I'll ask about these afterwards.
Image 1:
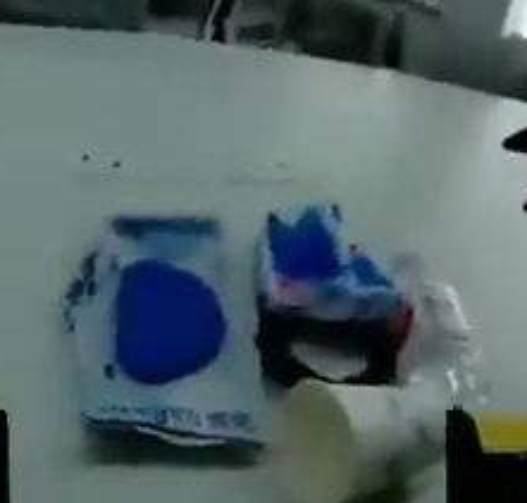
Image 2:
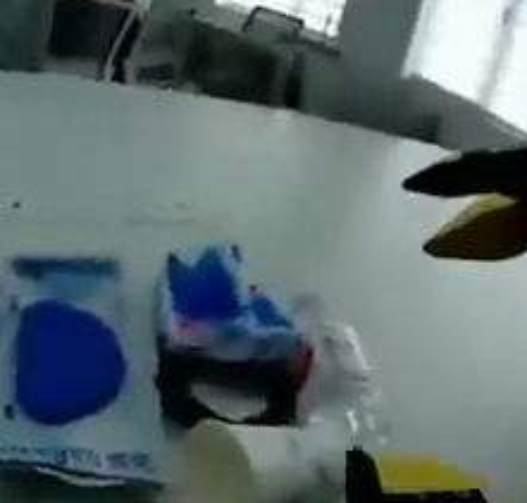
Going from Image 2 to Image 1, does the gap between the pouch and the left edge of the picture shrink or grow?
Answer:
grow
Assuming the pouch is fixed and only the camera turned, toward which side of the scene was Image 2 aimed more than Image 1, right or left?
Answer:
right
